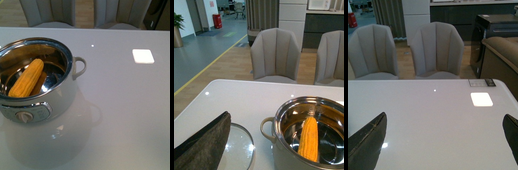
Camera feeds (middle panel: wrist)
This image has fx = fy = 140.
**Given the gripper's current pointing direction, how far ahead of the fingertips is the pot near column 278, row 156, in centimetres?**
~13.8 centimetres

